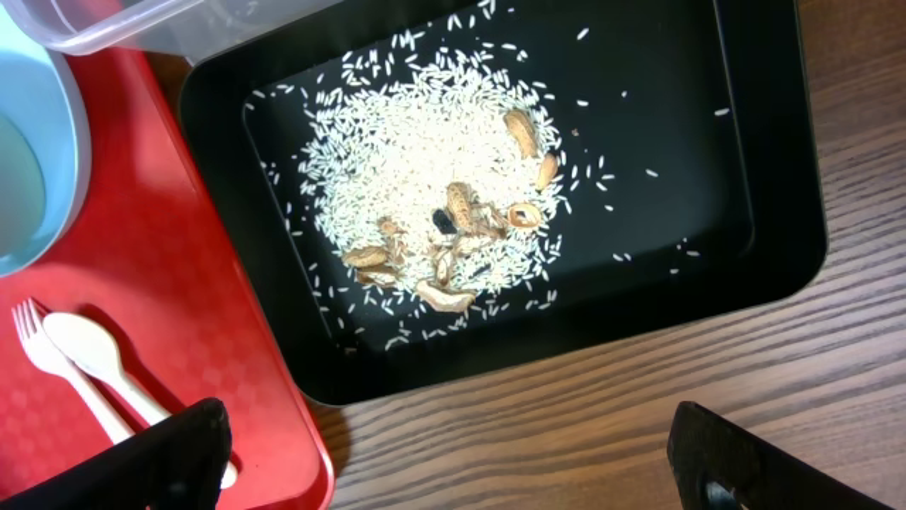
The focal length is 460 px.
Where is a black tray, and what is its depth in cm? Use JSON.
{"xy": [700, 57], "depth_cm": 22.2}
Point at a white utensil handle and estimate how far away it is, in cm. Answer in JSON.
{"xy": [77, 377], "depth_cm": 30.2}
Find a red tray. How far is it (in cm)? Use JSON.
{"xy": [139, 269], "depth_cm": 28.4}
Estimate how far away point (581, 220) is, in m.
0.248
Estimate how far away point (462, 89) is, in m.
0.237
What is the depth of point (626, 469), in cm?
28.7
